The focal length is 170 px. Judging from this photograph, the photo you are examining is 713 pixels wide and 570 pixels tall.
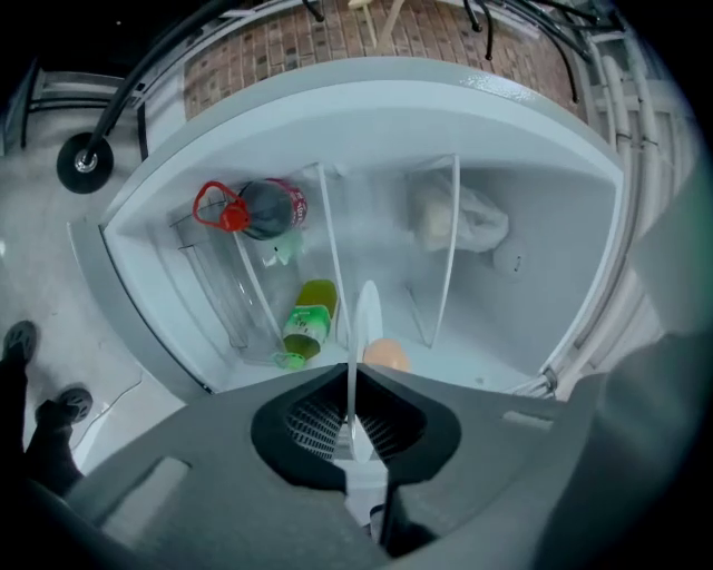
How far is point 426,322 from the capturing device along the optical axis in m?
0.46

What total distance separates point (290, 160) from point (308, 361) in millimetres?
420

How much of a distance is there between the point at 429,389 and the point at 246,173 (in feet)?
0.89

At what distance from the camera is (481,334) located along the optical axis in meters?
0.39

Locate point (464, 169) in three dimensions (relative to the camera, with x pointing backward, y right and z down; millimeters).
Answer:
(-339, 279, -295)

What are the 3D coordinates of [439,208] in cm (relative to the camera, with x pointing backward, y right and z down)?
(-33.3, 18.7, -16.8)

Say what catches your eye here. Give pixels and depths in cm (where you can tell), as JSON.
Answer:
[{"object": "plate", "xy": [367, 317]}, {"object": "egg", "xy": [387, 354], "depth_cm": 13.4}]

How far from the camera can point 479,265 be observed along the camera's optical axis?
0.45 m

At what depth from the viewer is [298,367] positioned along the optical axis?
34.4 cm

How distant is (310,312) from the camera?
420mm

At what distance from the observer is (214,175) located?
12.6 cm

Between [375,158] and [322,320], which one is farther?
[322,320]

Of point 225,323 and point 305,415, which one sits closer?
point 305,415

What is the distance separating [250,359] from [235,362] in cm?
4.3

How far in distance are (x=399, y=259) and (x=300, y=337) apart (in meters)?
0.41

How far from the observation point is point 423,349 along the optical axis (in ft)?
1.29

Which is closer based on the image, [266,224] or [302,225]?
[266,224]

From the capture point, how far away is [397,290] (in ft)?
2.04
